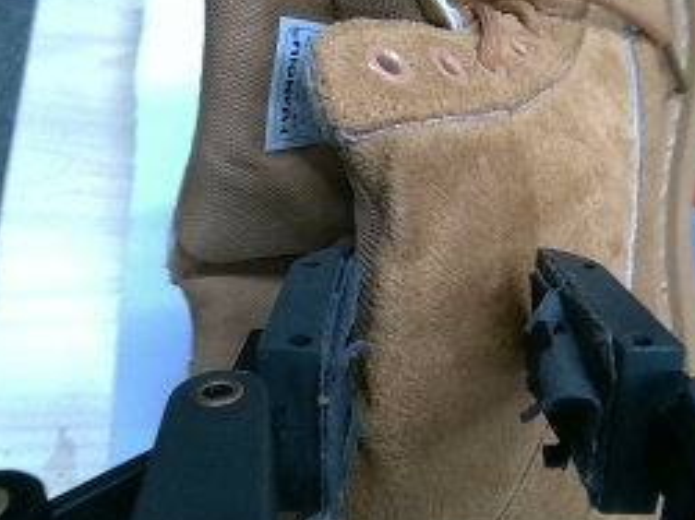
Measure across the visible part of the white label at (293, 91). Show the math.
Physical size ≈ 2.4 cm
Endpoints: (292, 148), (296, 21)
Size in the image = √((296 − 292)² + (148 − 21)²) = 127 px
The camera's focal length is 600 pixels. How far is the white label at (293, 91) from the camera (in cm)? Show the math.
Depth = focal length × physical size / size in the image = 600 × 2.4 / 127 = 11.3 cm
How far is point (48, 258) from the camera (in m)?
0.23
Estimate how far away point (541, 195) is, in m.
0.13
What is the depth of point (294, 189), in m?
0.12
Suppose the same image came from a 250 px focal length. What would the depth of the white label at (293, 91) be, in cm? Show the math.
Depth = focal length × physical size / size in the image = 250 × 2.4 / 127 = 4.7 cm
